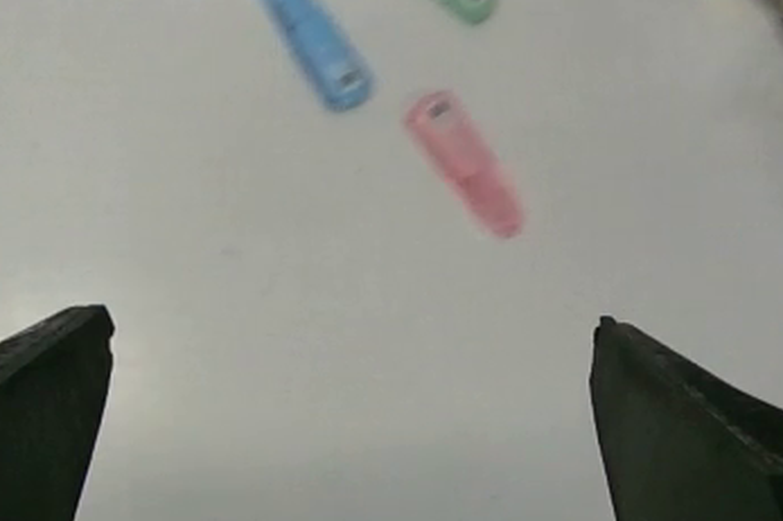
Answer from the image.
what sideways move puts the gripper in line with the blue pen near (328, 59)? 0.023 meters to the left.
